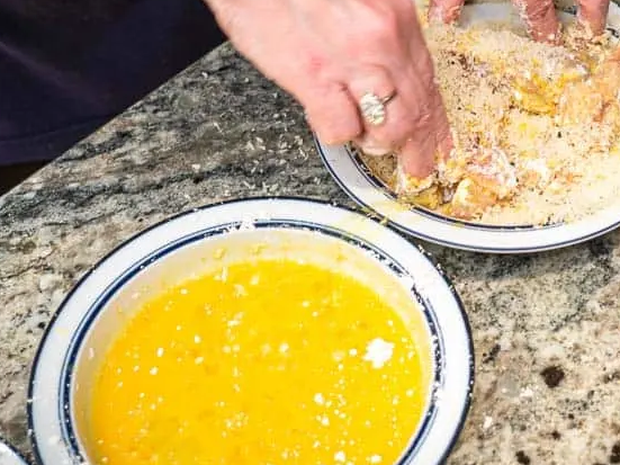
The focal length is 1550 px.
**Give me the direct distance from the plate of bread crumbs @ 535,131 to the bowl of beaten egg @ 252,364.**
around 23.1cm

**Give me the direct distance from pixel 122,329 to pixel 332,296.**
around 11.6cm

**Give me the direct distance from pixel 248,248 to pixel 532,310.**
around 16.4cm

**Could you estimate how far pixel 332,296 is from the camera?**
around 85.5cm

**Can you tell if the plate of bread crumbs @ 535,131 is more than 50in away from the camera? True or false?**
false

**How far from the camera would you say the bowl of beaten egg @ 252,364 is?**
around 82.4cm

